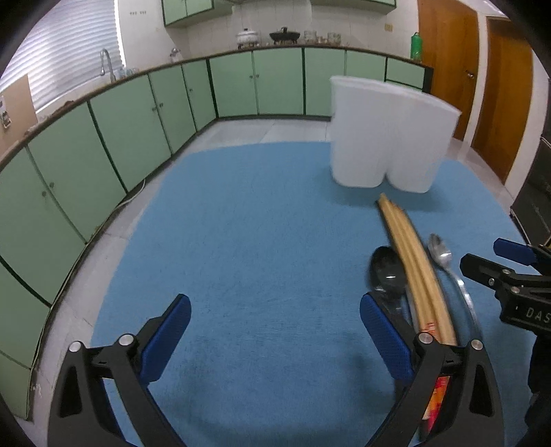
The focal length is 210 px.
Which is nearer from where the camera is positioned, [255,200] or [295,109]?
[255,200]

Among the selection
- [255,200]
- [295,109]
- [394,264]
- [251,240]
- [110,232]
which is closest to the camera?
[394,264]

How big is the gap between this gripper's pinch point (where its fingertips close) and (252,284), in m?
0.032

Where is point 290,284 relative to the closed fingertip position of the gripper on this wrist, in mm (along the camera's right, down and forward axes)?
(12, 3, 25)

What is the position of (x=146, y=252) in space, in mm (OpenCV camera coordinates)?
(-129, 19, 184)

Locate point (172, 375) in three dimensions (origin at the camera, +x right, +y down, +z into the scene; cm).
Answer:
(-7.2, 9.8, 10.9)

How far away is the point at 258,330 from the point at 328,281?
0.064m

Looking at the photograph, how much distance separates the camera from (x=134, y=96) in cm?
88.7

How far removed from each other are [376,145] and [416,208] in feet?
0.285

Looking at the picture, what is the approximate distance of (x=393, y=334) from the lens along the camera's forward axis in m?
0.070

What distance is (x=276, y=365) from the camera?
0.116m

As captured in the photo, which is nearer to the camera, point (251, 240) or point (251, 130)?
point (251, 240)

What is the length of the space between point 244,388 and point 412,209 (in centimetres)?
23.3

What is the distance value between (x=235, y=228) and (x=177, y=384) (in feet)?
0.475

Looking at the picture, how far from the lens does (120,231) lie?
3.128 feet

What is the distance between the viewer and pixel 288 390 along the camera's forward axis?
4.09 inches

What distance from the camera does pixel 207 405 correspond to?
0.317 feet

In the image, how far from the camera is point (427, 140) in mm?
165

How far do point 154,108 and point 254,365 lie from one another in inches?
61.85

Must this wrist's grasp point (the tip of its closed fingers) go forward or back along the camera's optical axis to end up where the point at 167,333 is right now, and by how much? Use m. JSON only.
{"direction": "back", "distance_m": 0.051}

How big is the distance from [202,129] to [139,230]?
2025mm

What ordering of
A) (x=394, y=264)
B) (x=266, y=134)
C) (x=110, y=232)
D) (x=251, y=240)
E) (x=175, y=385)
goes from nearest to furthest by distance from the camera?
(x=175, y=385) → (x=394, y=264) → (x=251, y=240) → (x=110, y=232) → (x=266, y=134)

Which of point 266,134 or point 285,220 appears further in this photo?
point 266,134

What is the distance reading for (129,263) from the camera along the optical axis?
6.91 inches

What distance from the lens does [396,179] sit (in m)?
0.222

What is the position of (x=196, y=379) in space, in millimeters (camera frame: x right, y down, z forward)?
(-52, 97, 109)

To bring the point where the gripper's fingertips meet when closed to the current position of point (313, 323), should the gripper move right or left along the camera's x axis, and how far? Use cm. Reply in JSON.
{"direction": "right", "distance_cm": 2.6}
